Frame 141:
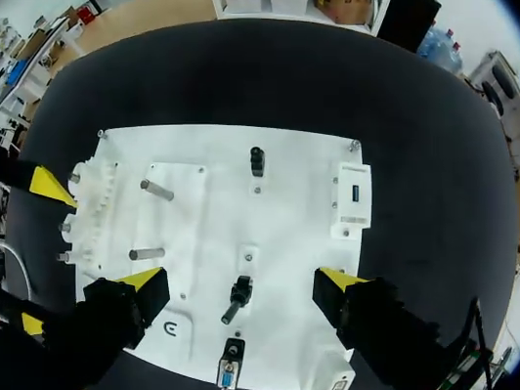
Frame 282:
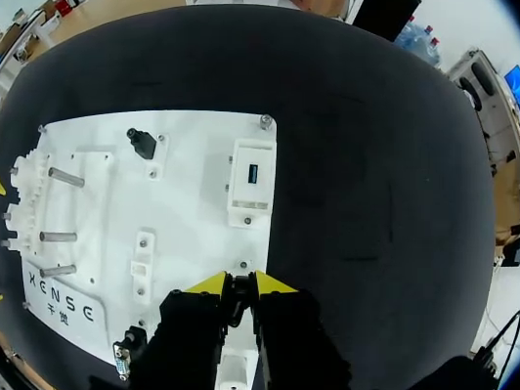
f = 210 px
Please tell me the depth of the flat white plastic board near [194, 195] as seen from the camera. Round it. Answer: about 14 cm
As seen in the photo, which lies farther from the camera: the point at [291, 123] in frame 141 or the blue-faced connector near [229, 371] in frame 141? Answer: the point at [291, 123] in frame 141
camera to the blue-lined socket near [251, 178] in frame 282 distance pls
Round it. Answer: about 13 cm
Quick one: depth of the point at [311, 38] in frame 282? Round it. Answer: about 19 cm
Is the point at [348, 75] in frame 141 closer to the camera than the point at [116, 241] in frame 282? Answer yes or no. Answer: no
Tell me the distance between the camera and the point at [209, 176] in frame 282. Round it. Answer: about 15 cm
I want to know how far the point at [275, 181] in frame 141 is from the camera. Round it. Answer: about 17 cm
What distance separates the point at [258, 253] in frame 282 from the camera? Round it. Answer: about 14 cm
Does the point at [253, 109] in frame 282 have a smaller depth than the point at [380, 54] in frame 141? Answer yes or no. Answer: yes
